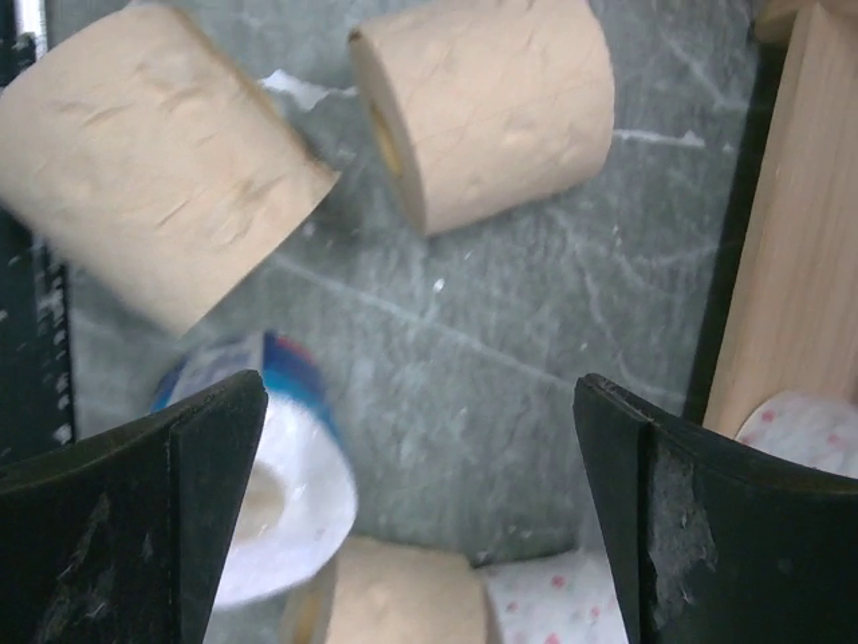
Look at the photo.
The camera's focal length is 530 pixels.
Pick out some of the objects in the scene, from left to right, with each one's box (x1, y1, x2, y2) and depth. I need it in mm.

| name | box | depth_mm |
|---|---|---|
| brown paper roll | [0, 5, 336, 334] | 207 |
| brown paper roll | [327, 538, 487, 644] | 316 |
| brown paper roll | [350, 0, 614, 233] | 239 |
| white speckled cloth | [483, 551, 627, 644] | 373 |
| wooden board | [704, 4, 858, 436] | 386 |
| white speckled cloth | [736, 392, 858, 478] | 349 |

